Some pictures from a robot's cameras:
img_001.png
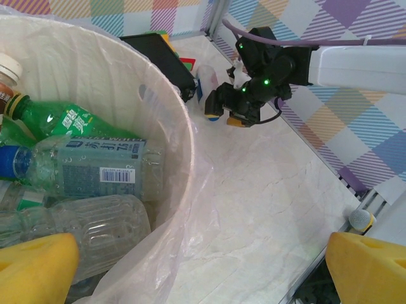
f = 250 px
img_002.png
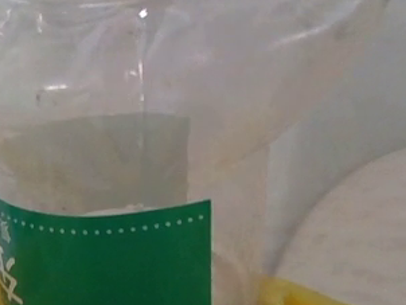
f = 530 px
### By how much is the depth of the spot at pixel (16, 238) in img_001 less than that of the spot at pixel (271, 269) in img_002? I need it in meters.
0.100

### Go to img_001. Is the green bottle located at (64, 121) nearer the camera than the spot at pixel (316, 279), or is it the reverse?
green bottle located at (64, 121)

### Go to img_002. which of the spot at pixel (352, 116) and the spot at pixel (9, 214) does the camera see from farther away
spot at pixel (352, 116)

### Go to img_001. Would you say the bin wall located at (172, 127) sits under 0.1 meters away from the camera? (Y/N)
N

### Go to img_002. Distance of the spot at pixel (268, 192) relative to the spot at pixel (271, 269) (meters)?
0.036

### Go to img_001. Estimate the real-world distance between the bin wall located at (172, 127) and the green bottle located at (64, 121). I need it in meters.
0.130

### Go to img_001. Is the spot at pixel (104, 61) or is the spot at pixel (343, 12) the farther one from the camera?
spot at pixel (343, 12)

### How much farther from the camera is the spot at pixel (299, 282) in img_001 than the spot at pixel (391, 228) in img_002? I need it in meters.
0.214

